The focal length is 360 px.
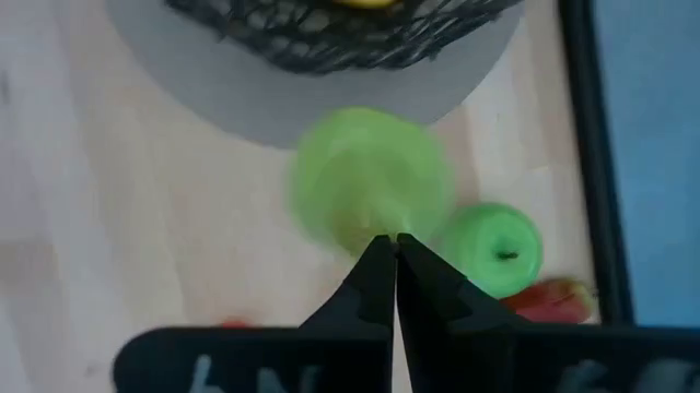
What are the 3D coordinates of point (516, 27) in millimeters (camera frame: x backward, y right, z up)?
(-303, 142, 147)

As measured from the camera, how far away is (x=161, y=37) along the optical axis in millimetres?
282

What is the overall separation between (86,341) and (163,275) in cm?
8.3

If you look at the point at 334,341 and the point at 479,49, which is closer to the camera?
the point at 334,341

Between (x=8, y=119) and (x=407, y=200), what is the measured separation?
332 mm

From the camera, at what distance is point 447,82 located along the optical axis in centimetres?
30.3

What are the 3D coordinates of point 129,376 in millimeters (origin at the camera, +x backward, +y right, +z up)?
(-35, -22, -18)

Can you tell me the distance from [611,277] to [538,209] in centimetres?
9.5

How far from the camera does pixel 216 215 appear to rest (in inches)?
11.57

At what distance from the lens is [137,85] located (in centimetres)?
28.2

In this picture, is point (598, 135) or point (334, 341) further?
point (598, 135)

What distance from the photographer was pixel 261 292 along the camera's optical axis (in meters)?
0.300

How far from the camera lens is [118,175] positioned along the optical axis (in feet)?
0.936

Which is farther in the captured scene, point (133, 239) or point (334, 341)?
point (133, 239)

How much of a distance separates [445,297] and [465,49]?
0.286 m

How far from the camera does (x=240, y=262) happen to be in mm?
297

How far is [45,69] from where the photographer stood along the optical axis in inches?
10.89
